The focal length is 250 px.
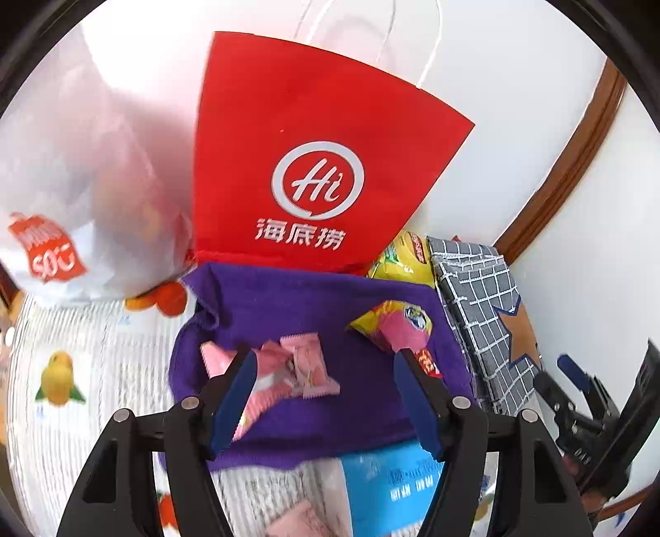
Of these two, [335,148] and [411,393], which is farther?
[335,148]

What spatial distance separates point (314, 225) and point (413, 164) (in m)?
0.119

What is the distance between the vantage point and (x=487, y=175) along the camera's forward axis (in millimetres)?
389

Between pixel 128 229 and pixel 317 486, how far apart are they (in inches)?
11.84

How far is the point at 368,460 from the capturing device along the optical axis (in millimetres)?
176

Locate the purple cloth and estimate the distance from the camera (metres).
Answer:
(322,417), 0.239 metres

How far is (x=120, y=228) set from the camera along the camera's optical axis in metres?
0.163

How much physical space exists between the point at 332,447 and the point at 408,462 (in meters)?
0.072

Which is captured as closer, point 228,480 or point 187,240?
point 228,480

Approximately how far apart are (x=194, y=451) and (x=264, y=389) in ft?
0.499

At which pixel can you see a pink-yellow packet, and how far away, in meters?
(396, 326), 0.260 meters

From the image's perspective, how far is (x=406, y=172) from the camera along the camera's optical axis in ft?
0.709

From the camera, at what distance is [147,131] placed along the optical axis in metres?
0.208

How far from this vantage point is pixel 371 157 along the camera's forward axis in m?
0.200

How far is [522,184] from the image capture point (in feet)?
1.374

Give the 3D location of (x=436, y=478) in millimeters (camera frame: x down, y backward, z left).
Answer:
(183, -175, -107)

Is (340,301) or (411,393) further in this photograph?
(340,301)

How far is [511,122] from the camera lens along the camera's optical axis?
288 mm

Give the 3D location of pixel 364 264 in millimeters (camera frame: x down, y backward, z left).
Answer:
(-29, -321, -50)

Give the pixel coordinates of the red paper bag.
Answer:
(314, 165)
